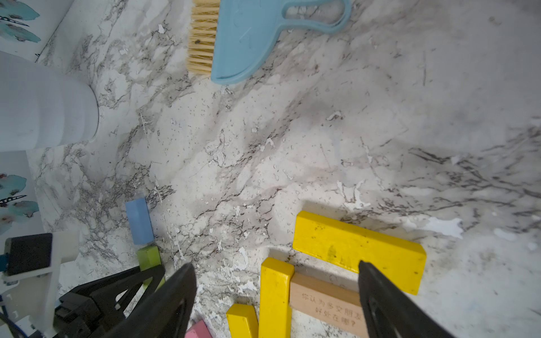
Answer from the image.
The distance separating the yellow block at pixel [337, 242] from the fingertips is 74 mm.
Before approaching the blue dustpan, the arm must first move 19 mm to the left and 121 mm up.
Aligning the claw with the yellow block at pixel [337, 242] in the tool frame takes 50 mm to the right and 28 mm down.
